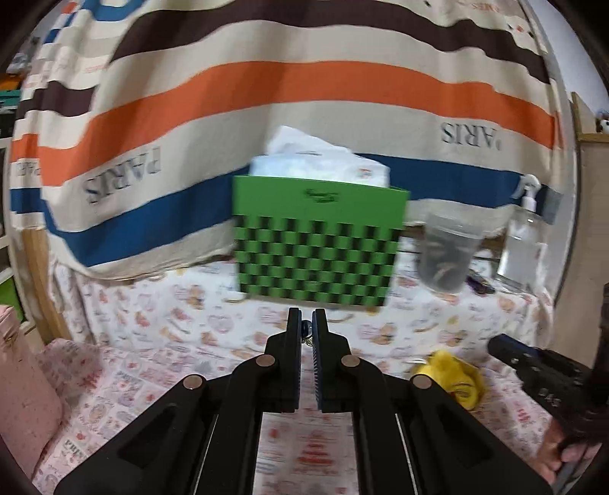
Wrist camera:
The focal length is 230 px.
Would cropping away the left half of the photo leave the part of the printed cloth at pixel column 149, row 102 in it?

No.

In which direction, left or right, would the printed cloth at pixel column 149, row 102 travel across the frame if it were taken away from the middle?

Left.

